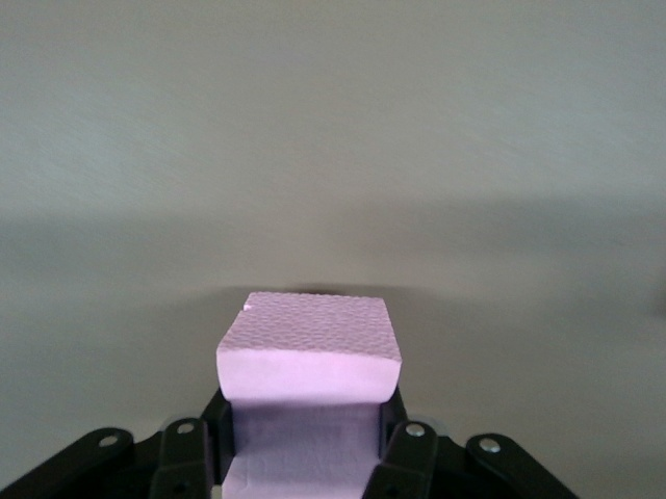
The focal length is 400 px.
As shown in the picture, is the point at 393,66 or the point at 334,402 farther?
the point at 393,66

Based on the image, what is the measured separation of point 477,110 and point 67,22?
8.02 inches

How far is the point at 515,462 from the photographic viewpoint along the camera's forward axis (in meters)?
0.101

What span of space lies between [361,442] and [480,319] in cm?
12.0

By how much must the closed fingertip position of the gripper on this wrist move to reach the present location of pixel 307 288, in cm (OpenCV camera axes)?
(-0.5, -4.4, 5.1)

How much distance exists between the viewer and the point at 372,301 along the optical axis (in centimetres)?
17.1

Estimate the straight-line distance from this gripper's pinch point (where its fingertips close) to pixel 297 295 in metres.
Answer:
0.045

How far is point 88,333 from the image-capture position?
21.5 centimetres

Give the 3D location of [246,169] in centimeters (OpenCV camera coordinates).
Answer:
(-4.6, -4.3, 20.4)

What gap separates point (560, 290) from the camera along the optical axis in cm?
22.0

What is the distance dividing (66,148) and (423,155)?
0.180 metres

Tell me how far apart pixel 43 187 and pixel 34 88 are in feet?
0.156

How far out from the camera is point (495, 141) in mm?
207

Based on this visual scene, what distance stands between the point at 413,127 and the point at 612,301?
0.147m

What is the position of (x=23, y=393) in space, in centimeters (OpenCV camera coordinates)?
(-17.1, 7.6, 21.9)

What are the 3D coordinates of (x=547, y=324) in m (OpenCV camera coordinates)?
(0.118, 0.039, 0.223)

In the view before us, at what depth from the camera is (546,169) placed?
0.210 metres

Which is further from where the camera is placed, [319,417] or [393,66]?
[393,66]

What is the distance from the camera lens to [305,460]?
0.127 m

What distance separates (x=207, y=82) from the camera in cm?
19.7

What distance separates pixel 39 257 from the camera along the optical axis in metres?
0.208

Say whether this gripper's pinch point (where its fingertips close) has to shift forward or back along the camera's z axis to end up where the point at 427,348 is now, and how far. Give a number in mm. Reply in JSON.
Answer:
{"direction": "forward", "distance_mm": 58}

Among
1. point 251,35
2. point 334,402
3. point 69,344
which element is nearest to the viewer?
point 334,402

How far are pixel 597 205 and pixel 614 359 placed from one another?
0.089 metres

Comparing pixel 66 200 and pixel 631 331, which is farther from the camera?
pixel 631 331

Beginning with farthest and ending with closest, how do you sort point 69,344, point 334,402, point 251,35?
point 69,344 > point 251,35 > point 334,402

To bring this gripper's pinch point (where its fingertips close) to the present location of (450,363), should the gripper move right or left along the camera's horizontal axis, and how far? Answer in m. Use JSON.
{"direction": "right", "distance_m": 0.074}
